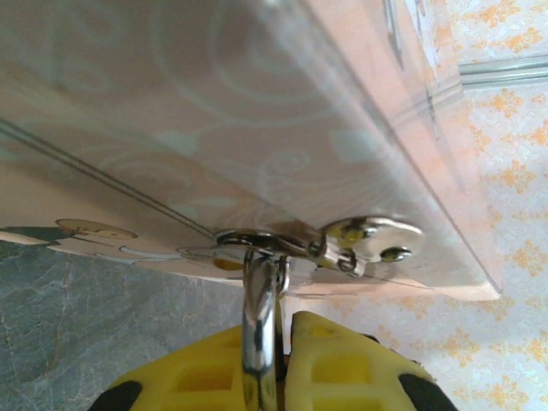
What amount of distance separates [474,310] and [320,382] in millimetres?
634

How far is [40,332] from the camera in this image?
13.0 centimetres

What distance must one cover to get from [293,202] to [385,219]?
0.63 inches

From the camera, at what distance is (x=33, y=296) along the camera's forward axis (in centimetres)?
12.7

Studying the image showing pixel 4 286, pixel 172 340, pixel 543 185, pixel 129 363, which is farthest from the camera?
pixel 543 185

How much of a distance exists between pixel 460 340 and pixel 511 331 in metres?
0.079

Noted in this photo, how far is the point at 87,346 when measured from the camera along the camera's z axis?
0.501 ft

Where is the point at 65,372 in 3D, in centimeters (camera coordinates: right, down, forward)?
(-8.2, 6.6, 14.1)

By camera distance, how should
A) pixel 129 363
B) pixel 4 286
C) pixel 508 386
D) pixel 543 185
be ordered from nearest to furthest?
pixel 4 286 → pixel 129 363 → pixel 508 386 → pixel 543 185

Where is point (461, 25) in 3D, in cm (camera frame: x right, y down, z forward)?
(30.1, -28.8, 56.1)

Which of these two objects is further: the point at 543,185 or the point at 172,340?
the point at 543,185

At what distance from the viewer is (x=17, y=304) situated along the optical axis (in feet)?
0.398

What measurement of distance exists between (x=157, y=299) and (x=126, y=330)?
0.031m

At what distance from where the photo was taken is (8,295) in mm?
118

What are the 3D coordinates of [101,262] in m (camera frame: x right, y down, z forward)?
(-0.079, 0.026, 0.163)

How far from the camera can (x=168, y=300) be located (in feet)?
0.722

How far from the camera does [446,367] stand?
577 millimetres

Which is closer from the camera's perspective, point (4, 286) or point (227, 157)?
point (227, 157)

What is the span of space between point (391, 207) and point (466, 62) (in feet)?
2.395

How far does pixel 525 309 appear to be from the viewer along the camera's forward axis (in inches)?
22.52

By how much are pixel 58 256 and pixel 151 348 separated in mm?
88

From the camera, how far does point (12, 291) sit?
0.120m

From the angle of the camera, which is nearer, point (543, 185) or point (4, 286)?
point (4, 286)
